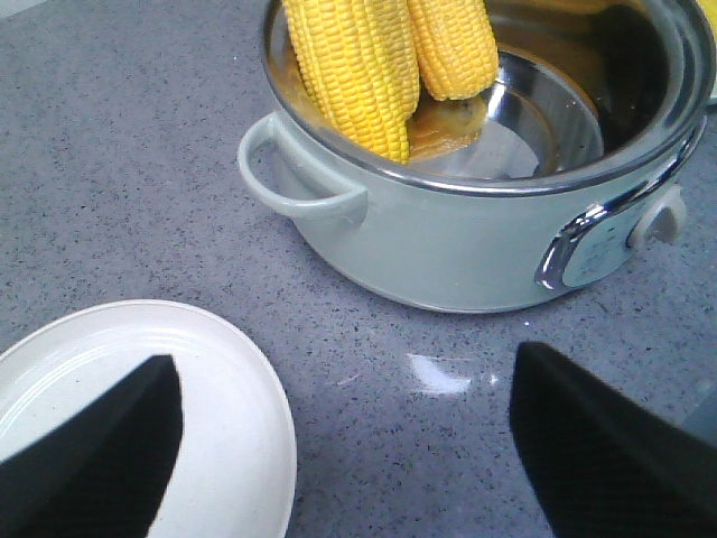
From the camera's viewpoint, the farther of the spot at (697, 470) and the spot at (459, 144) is the spot at (459, 144).
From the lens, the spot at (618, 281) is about 365 mm away.
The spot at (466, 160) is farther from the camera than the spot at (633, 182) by 133 mm.
